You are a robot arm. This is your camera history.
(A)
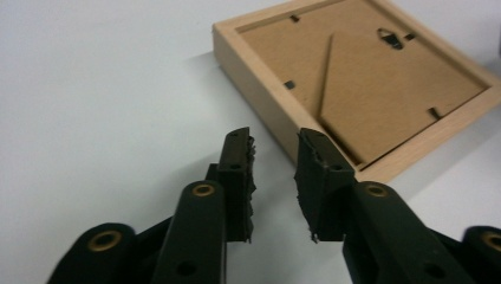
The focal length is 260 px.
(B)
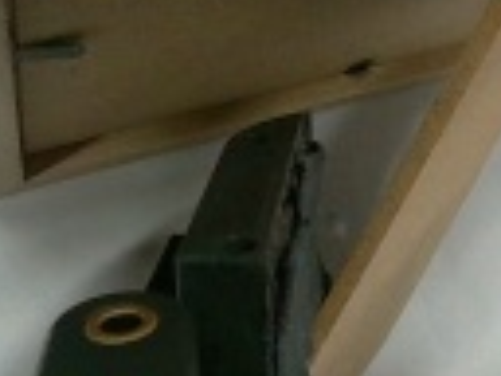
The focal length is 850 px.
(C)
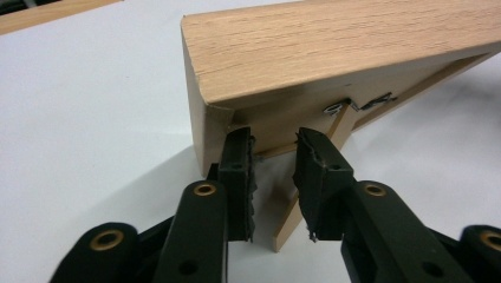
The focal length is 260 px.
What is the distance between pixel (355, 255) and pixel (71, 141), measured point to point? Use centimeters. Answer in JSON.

{"value_cm": 20.3}

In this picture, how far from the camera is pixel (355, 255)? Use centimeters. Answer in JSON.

{"value_cm": 6.7}

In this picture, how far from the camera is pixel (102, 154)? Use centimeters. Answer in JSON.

{"value_cm": 18.2}

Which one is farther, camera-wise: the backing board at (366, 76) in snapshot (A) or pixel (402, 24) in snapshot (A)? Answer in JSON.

{"value": "pixel (402, 24) in snapshot (A)"}

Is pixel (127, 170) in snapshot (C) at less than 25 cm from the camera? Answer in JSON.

{"value": true}

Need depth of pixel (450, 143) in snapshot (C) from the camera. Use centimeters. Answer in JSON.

{"value_cm": 20.3}

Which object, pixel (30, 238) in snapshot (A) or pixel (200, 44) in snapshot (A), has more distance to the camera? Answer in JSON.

{"value": "pixel (200, 44) in snapshot (A)"}

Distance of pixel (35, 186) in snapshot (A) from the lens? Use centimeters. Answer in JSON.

{"value_cm": 12.1}

